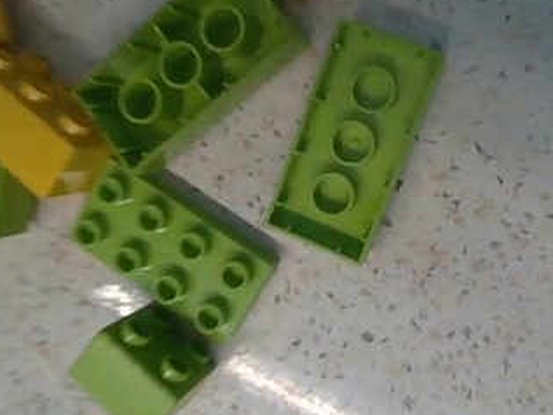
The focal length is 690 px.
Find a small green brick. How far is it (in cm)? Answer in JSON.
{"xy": [142, 370], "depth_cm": 19.8}
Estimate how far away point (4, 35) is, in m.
0.212
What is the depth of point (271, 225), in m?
0.201
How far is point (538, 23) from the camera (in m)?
0.190
